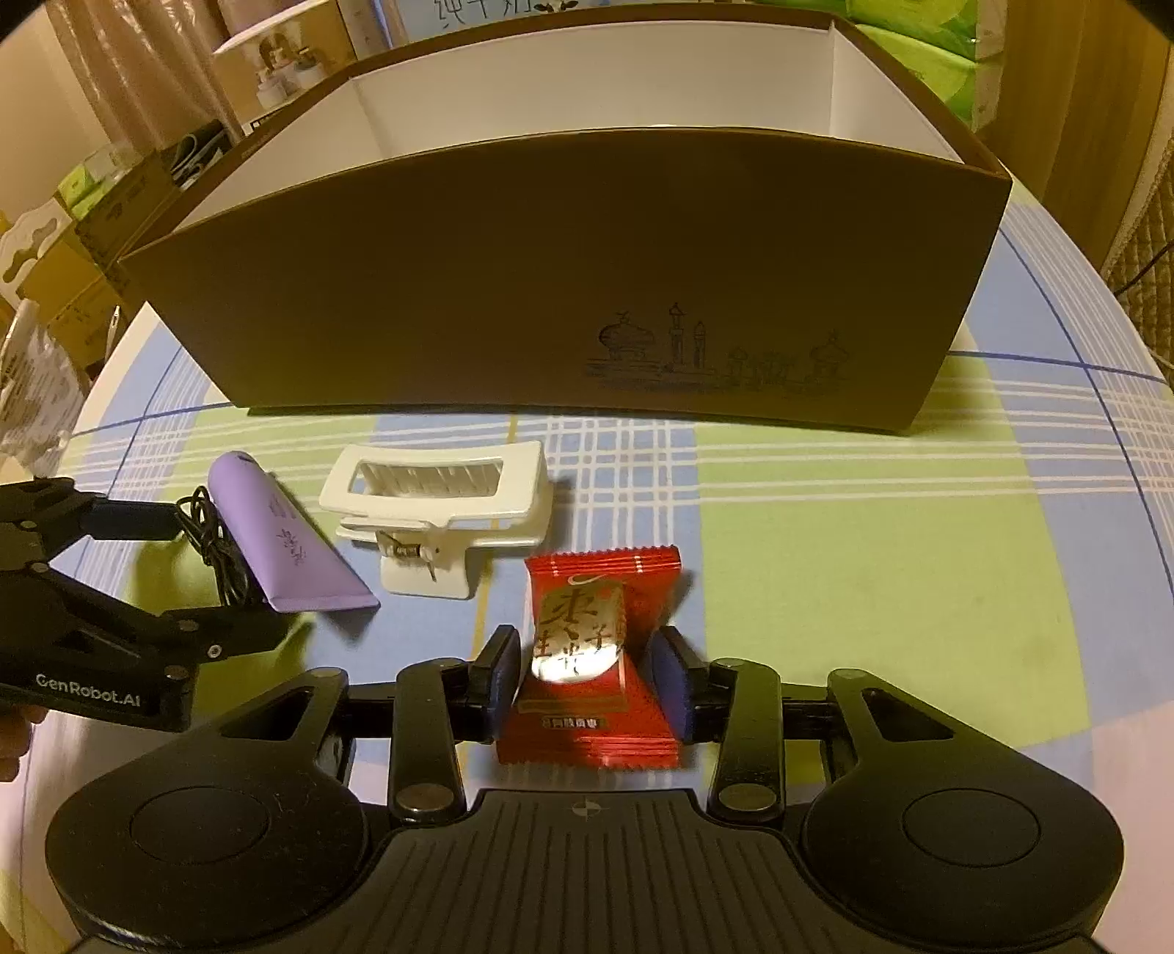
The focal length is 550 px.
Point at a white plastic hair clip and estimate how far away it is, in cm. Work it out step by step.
Pixel: (422, 505)
Edges: (435, 450), (438, 596)
Size in the image = sqrt((438 - 435)**2 + (596 - 450)**2) = 146 px
Physical size ~ 5.2 cm
Depth = focal length * physical size / size in the image = 550 * 5.2 / 146 = 19.6 cm
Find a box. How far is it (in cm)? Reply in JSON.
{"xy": [739, 220], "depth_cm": 13.1}
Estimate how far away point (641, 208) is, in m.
0.134
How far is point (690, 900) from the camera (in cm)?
4.2
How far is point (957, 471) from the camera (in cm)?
18.2
